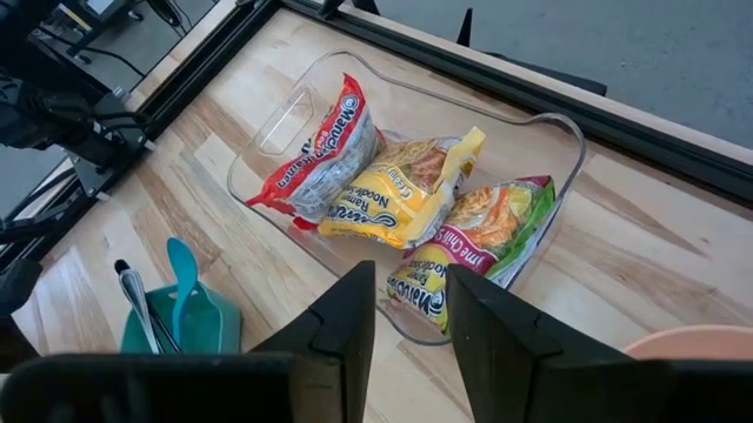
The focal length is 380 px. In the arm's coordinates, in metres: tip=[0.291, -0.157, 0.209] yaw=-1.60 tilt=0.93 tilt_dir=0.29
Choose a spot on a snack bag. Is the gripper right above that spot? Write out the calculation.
Snack bag: at (391, 209)
Going straight down, the gripper lands at: (501, 366)
Offset right in the image ≈ -0.057 m
Offset up in the image ≈ 0.105 m
Image right, in the arm's axes = (cos(yaw), sin(yaw)) = (cos(-1.60), sin(-1.60)) = (-0.029, -1.000)
Image up, in the arm's axes = (-sin(yaw), cos(yaw)) = (1.000, -0.029)
Move = offset right × image right + offset up × image up = -0.057 × (-0.029, -1.000) + 0.105 × (1.000, -0.029) = (0.107, 0.054) m
New position = tip + move = (0.291, -0.157) + (0.107, 0.054) = (0.398, -0.103) m
Length of the move = √(0.107² + 0.054²) = 0.120 m
Lined up (within 0.02 m)? 0.120 ≥ 0.02, so no
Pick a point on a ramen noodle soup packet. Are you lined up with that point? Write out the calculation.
Ramen noodle soup packet: at (498, 213)
Going straight down, the gripper lands at: (501, 366)
Offset right in the image ≈ 0.020 m
Offset up in the image ≈ 0.082 m
Image right, in the arm's axes = (cos(yaw), sin(yaw)) = (cos(-1.60), sin(-1.60)) = (-0.029, -1.000)
Image up, in the arm's axes = (-sin(yaw), cos(yaw)) = (1.000, -0.029)
Move = offset right × image right + offset up × image up = 0.020 × (-0.029, -1.000) + 0.082 × (1.000, -0.029) = (0.081, -0.022) m
New position = tip + move = (0.291, -0.157) + (0.081, -0.022) = (0.372, -0.179) m
Length of the move = √(0.081² + (-0.022)²) = 0.084 m
Lined up (within 0.02 m)? 0.084 ≥ 0.02, so no
